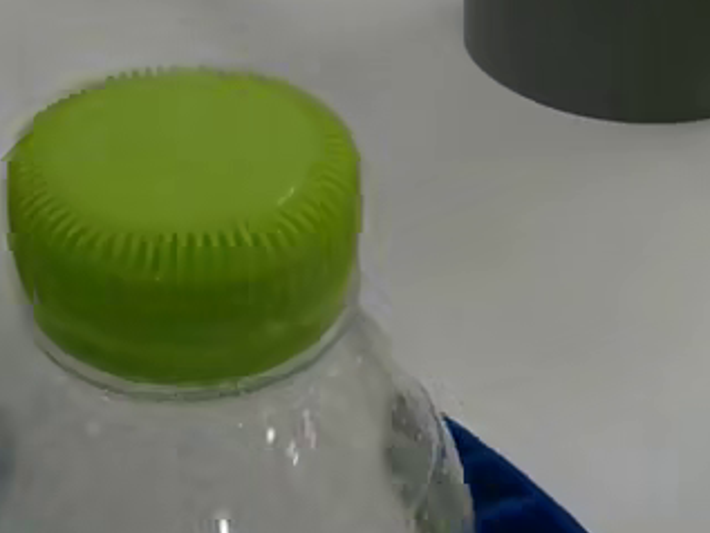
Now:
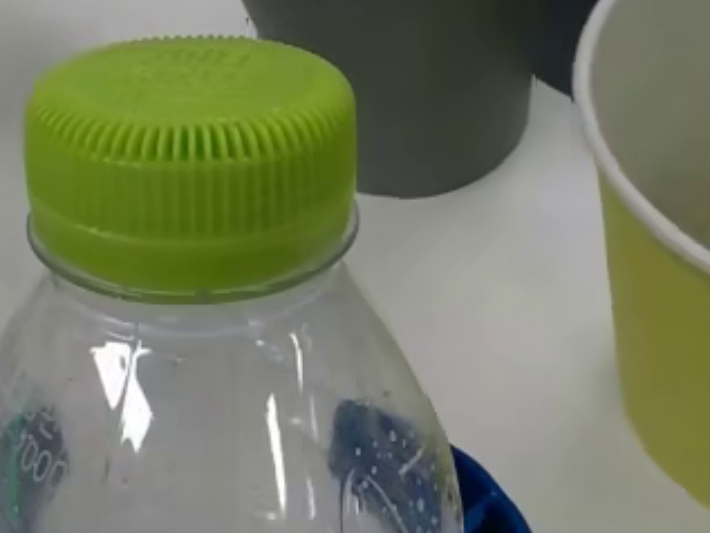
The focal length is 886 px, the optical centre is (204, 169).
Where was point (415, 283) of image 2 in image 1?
[606, 209]
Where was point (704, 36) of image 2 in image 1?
out of view
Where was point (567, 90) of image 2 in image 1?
hidden
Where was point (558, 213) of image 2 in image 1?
out of view
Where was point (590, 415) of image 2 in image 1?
out of view
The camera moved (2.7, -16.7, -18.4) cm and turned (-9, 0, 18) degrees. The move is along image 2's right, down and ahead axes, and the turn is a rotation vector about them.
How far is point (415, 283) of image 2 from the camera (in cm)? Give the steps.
Match in image 1: (606, 209)
Lens distortion: small
With the camera's turn undone = (606, 209) rotated by (9, 0, -18) degrees = (583, -57)
Shift in y = -57 - 283 = -340 px
Pixels from centre = -57 - 169 = -226 px
Depth = (focal length * move down - pixels from centre * move ahead) / shift = (886 * (-16.7) - (-226) * (-18.4)) / (-340) = (-14796.2 - 4158.4) / (-340) = -18954.6 / (-340) = 55.7 cm
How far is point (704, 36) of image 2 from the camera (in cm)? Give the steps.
Match in image 1: out of view, so can't triangulate
Depth by eye: about 37.7 cm
